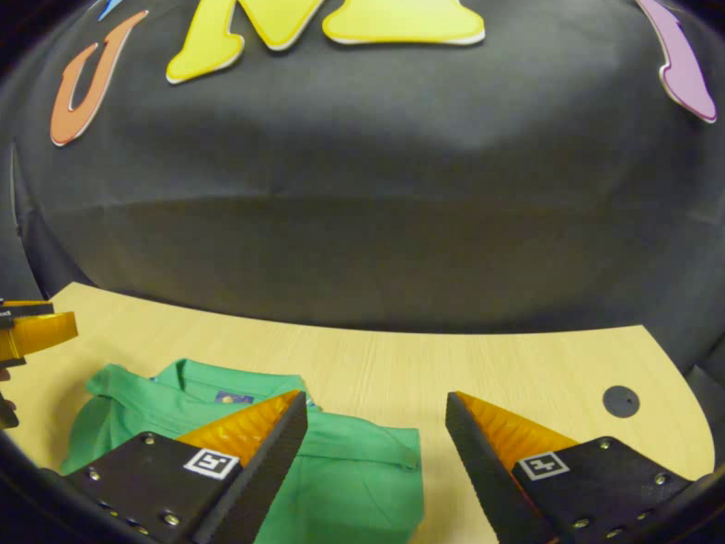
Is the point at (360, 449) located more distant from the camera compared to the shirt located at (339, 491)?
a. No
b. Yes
b
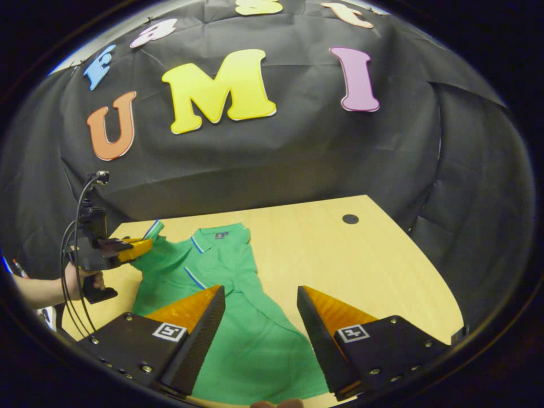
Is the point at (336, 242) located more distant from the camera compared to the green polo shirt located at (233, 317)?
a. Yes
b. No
a
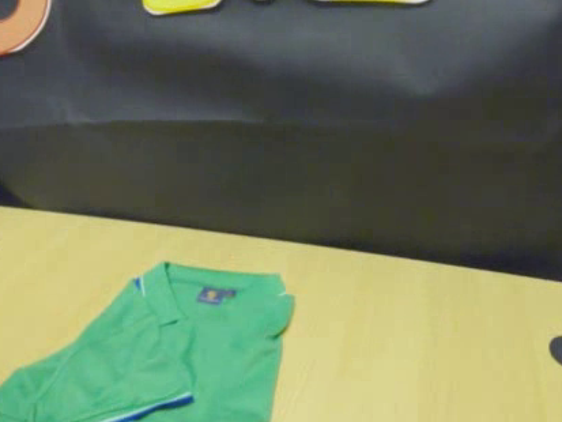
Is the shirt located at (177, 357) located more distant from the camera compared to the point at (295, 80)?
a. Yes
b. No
b
